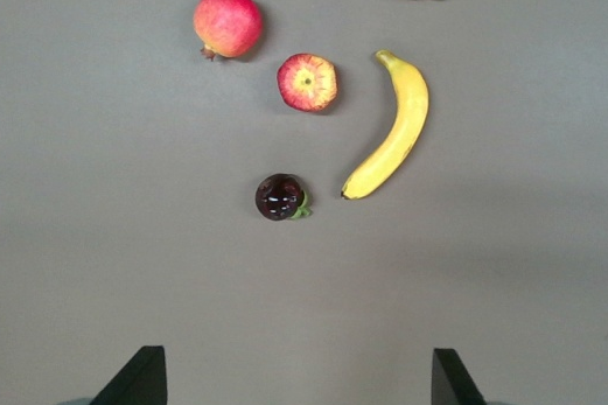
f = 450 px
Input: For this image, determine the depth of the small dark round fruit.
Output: ~56.5 centimeters
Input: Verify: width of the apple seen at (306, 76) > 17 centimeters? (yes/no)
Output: no
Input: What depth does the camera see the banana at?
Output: ~56.4 centimeters
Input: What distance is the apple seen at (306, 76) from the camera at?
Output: ~52.5 centimeters
